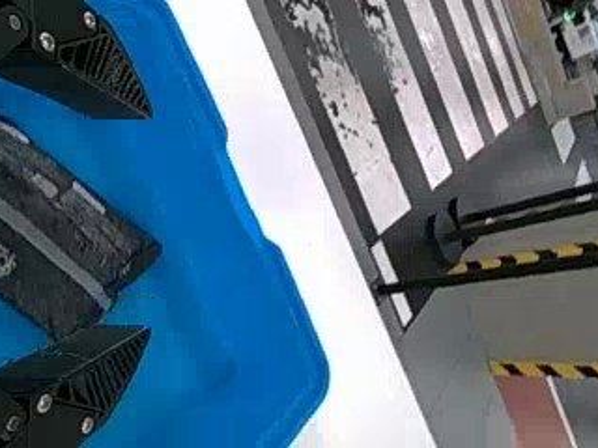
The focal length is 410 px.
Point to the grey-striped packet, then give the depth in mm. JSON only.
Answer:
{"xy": [38, 224], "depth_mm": 222}

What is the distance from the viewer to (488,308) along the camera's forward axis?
2323 millimetres

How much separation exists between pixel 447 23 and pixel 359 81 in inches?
72.42

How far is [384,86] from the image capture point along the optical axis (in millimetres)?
2301

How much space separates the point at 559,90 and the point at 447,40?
3326 millimetres

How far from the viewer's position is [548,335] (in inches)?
85.15

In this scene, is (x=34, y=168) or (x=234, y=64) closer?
(x=34, y=168)

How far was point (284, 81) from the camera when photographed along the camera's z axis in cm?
167.7

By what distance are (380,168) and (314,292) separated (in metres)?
1.73

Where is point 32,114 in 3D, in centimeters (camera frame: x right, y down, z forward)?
(-18.0, -7.4, 26.9)

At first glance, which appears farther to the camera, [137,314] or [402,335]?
[402,335]

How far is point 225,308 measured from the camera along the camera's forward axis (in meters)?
0.32

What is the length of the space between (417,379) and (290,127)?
175.1 cm

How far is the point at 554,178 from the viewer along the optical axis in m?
5.02

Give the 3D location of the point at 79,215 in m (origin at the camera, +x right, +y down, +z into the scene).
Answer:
(-0.131, -0.005, 0.238)

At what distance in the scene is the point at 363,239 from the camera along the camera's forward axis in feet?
5.99

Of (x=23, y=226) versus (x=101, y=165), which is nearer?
(x=23, y=226)

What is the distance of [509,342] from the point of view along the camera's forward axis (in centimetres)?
231.0
